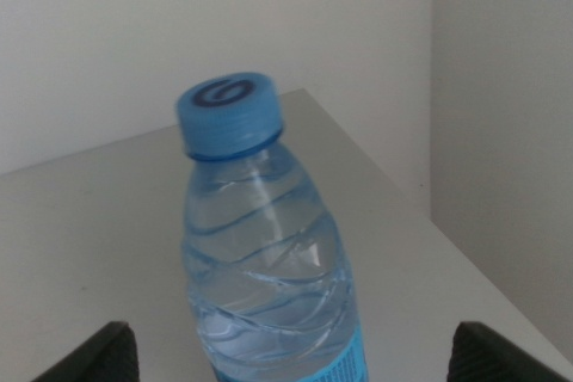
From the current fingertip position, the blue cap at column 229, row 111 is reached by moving 2 centimetres to the left, 5 centimetres up and 5 centimetres forward.
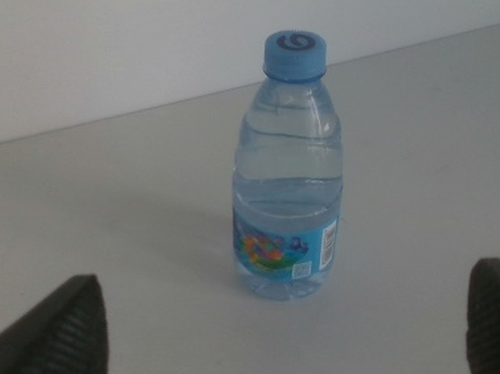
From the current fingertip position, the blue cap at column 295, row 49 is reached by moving 1 centimetre to the right, 1 centimetre up and 20 centimetres forward.
